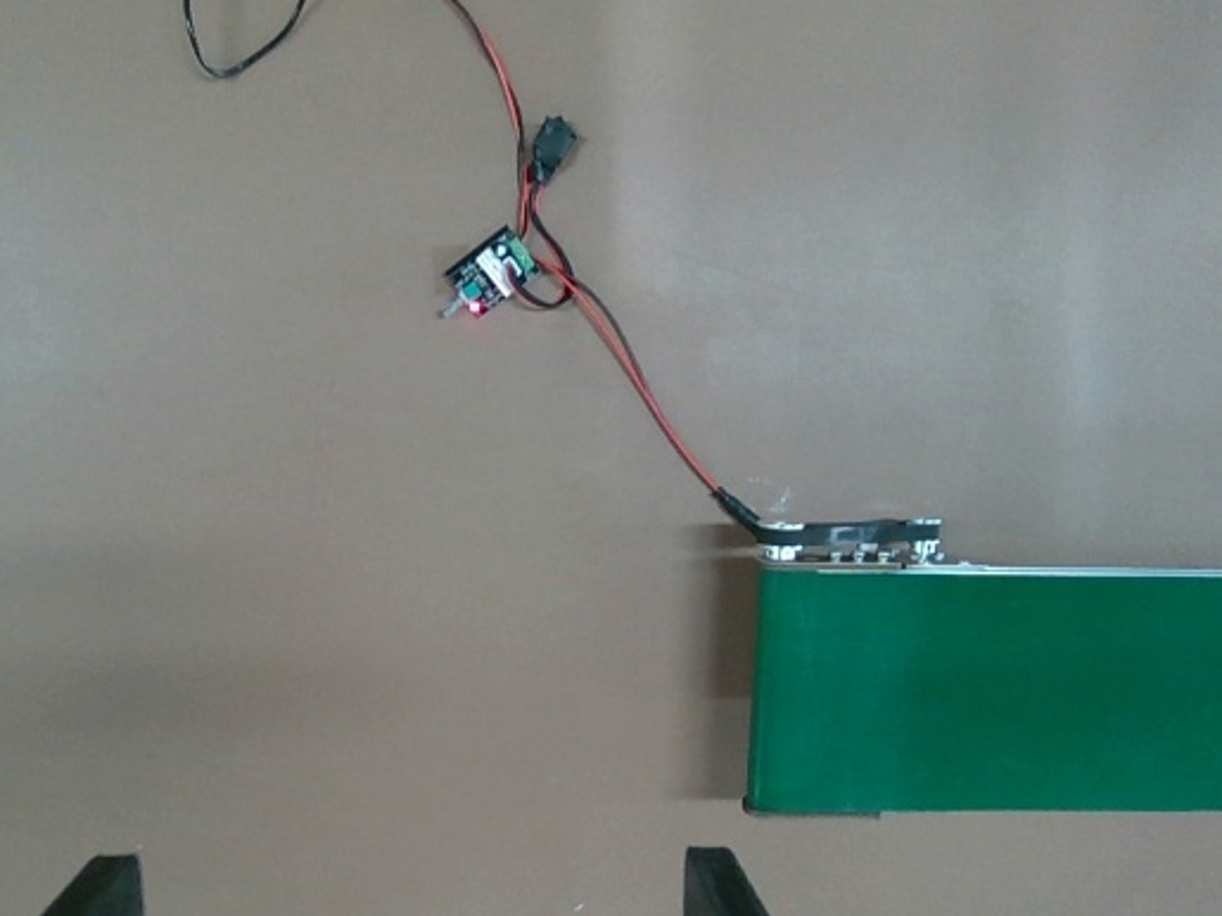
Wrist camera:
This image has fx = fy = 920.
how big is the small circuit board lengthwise Around 66 mm.
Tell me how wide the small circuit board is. Around 36 mm.
